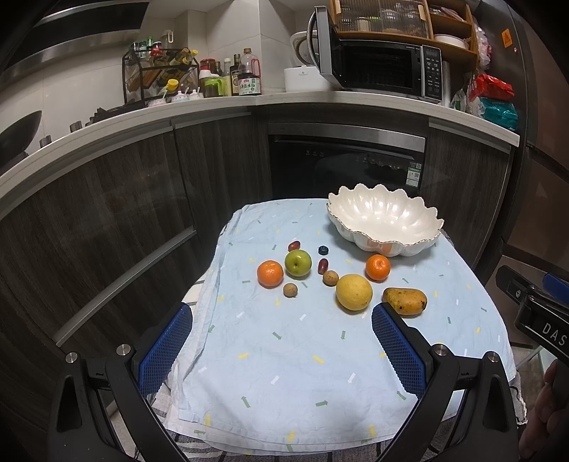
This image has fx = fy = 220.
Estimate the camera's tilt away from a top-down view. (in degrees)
58°
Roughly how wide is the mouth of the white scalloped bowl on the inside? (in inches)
10.6 inches
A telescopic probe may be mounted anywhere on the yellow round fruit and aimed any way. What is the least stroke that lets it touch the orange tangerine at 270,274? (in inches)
3.6 inches
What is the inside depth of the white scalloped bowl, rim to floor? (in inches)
2.4 inches
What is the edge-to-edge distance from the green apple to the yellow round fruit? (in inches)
2.5 inches
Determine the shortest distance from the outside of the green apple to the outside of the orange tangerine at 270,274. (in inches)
0.4 inches
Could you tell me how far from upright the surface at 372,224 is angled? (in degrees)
89°
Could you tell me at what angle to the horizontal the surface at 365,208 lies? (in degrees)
39°
